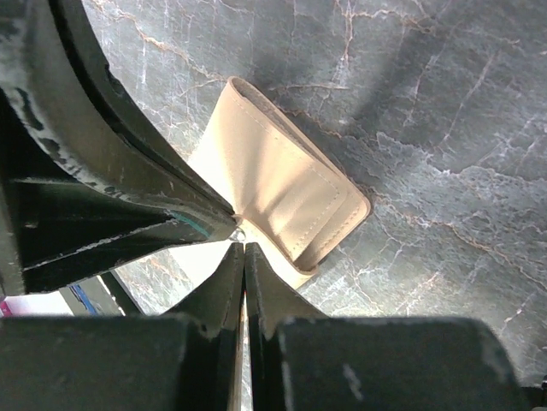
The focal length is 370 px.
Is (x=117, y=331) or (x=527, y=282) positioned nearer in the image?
(x=117, y=331)

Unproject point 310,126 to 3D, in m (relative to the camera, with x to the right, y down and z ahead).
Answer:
(0.015, -0.032, 0.152)

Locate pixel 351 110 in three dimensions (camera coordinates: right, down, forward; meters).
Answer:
(0.029, -0.035, 0.140)

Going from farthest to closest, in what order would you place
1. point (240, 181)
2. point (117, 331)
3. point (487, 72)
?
point (240, 181) → point (487, 72) → point (117, 331)

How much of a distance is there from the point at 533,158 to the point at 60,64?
0.123 m

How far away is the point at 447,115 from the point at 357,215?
0.048 m

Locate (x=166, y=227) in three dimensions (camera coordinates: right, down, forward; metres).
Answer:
(-0.039, 0.008, 0.131)

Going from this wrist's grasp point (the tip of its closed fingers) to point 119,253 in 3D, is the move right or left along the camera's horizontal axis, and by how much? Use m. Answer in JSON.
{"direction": "left", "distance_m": 0.046}

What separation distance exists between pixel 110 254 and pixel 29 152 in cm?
6.4

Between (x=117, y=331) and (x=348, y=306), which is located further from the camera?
(x=348, y=306)

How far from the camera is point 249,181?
15.7 centimetres

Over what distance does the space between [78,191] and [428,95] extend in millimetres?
112

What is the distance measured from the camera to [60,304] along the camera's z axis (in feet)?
1.433

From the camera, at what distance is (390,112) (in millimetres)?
131

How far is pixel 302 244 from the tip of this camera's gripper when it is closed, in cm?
2.3

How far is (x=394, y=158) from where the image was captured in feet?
0.445

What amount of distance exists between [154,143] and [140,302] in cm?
23.5

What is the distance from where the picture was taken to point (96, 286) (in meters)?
0.352

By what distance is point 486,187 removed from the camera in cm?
12.0

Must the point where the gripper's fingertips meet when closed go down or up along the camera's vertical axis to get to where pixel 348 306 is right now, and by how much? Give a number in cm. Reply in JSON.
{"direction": "down", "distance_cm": 2.8}

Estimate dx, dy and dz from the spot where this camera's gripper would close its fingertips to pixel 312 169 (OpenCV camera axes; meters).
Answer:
(0.026, -0.031, -0.010)

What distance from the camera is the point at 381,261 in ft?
0.497

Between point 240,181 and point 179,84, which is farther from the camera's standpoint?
point 179,84

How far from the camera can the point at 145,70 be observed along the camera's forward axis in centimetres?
20.6

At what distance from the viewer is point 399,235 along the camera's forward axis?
14.4cm

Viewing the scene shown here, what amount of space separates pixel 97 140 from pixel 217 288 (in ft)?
0.149

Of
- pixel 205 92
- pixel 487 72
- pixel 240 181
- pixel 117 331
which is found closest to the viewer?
pixel 117 331
